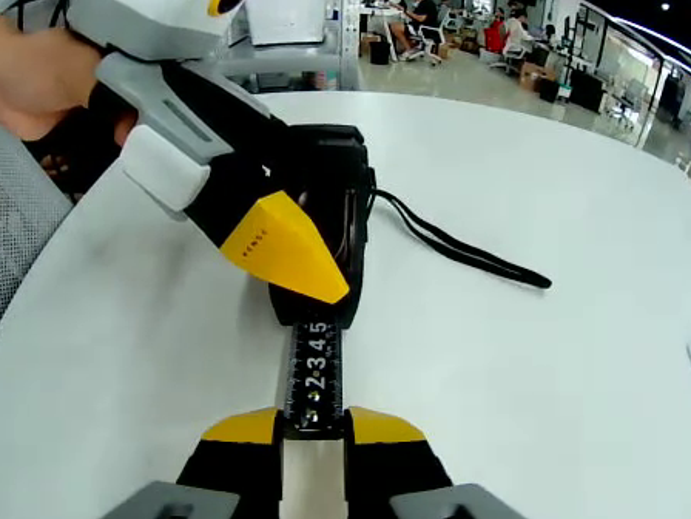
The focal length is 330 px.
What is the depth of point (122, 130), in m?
0.114
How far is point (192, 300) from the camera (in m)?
0.184
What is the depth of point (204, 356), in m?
0.158
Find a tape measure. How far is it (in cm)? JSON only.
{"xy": [313, 402], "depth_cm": 11.7}
